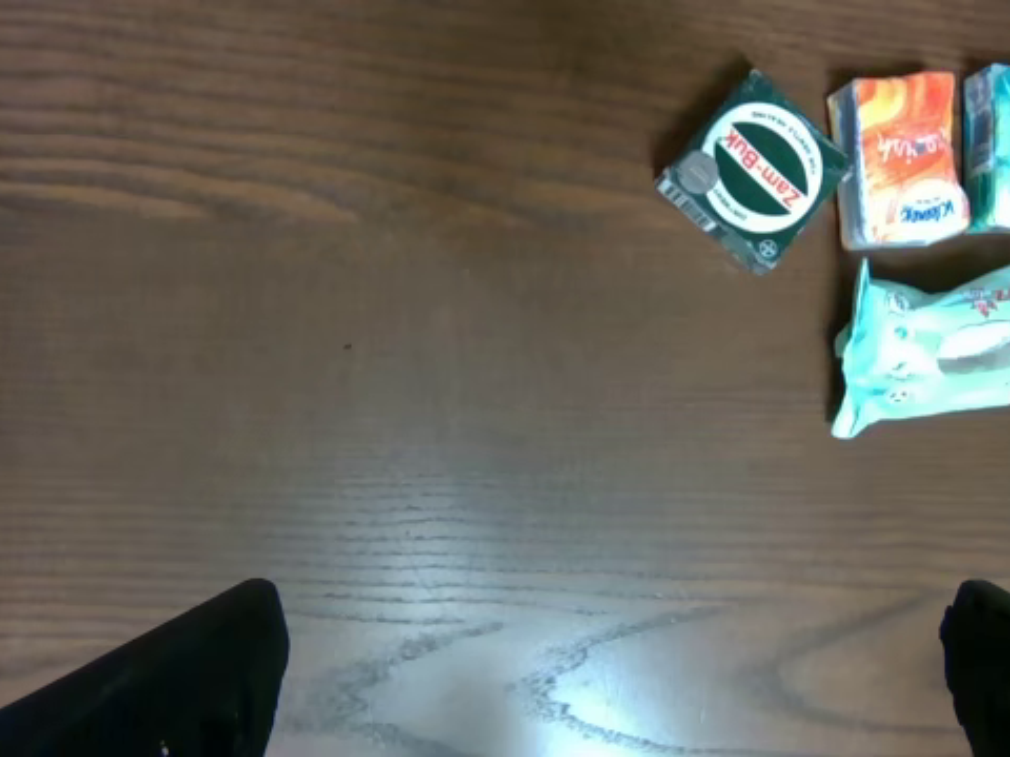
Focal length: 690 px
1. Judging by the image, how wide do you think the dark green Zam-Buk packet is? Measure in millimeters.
Approx. 59 mm.
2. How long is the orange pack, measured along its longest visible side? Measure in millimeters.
Approx. 74 mm.
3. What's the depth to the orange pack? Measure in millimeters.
Approx. 299 mm.
